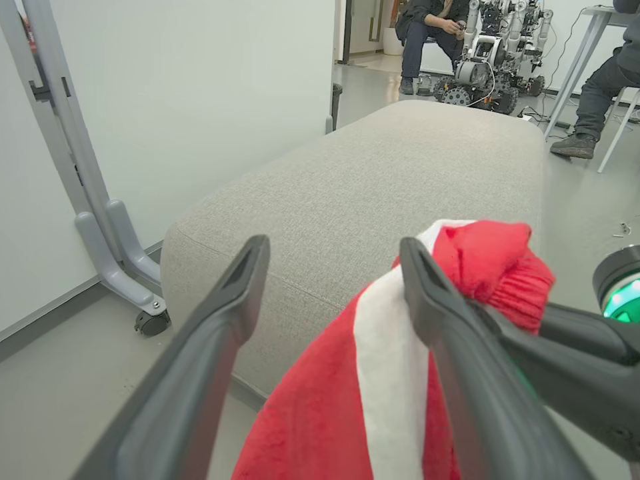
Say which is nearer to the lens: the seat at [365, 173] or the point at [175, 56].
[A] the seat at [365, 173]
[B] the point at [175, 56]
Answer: A
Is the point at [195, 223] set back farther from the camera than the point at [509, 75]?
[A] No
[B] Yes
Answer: A
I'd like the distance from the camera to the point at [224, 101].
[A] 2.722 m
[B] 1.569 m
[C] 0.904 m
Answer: C
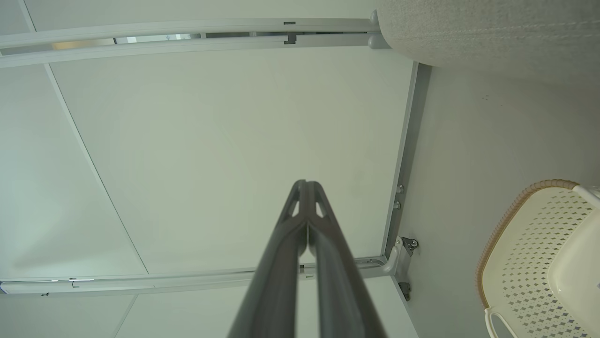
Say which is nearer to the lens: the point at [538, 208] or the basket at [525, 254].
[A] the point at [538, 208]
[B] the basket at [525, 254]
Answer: A
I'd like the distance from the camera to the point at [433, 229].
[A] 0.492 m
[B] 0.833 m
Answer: B
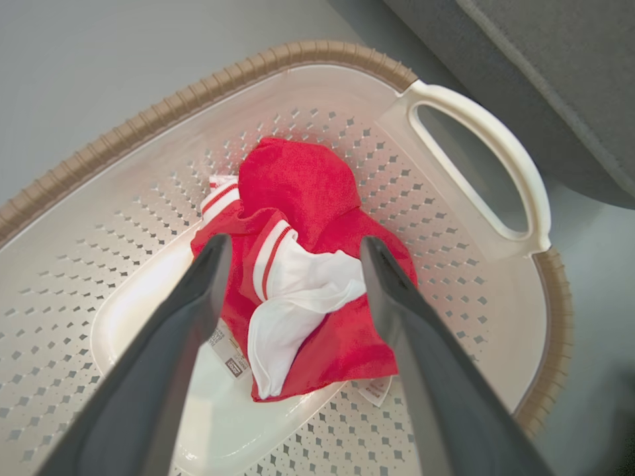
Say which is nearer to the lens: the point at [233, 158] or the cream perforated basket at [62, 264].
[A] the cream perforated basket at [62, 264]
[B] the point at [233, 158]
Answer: A
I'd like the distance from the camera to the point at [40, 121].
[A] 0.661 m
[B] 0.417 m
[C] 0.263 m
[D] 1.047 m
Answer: C
